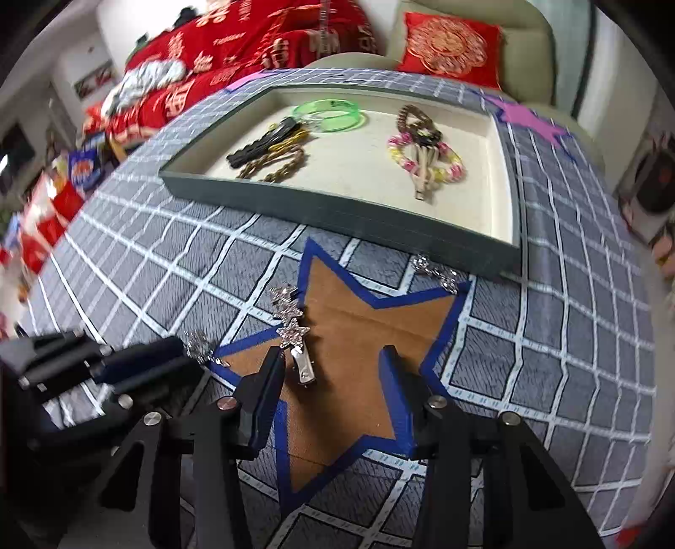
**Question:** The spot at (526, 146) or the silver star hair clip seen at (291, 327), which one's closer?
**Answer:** The silver star hair clip seen at (291, 327)

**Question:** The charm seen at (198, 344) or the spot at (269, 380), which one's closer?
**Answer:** The spot at (269, 380)

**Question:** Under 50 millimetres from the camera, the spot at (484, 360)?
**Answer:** No

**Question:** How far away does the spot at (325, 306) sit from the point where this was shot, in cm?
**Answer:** 14.4 centimetres

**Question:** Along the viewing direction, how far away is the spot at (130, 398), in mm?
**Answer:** 86 millimetres

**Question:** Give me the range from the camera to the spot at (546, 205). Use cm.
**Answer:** 16.8 centimetres

